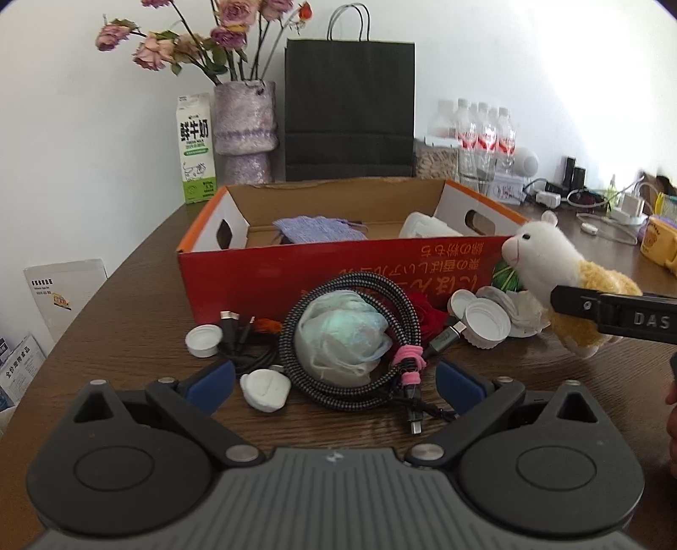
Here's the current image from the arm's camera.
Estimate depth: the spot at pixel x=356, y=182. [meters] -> 0.426 m
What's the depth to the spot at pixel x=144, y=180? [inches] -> 25.7 in
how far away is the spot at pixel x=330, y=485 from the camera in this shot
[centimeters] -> 5.0 cm
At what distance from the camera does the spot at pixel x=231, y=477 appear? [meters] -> 0.050 m
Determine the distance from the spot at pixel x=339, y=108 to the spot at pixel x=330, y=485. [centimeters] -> 61.9 cm
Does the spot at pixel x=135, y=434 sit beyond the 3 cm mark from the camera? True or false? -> True
